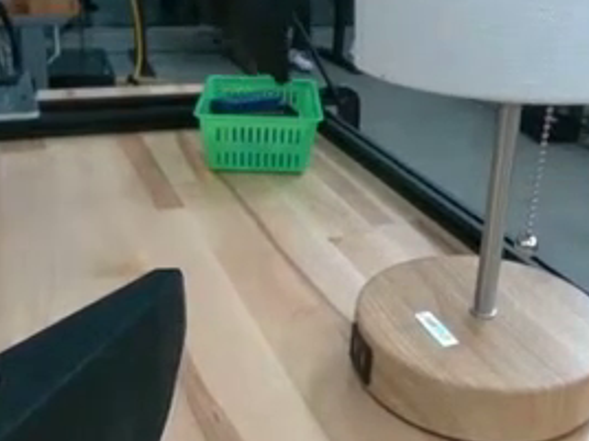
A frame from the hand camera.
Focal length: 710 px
How far from the point at 330,119 is the point at 163,172 in centimetres? Round it. Answer in a sentence.
Answer:
I get 21 cm.
I want the depth gap: how far behind the point at 456,275 is the point at 163,172 in centimetres? Round it. Tell me briefly.
Answer:
Around 23 cm deeper.
Quick one: depth of the point at 104,194 in centimetres? Round it. Tell me briefly.
Answer:
Maybe 60 cm.
For my depth test, please say which of the point at 86,433 and the point at 330,119 is the farther object. Answer in a sentence.
Answer:
I'd go with the point at 330,119.
The point at 86,433 is how far from the point at 317,338 in centimetres? Round it. Tell me briefly.
Answer:
Around 35 cm.
i need the depth for the point at 317,338
Measure in centimetres. Round it. Tell me briefly.
Answer:
Roughly 42 cm from the viewpoint.
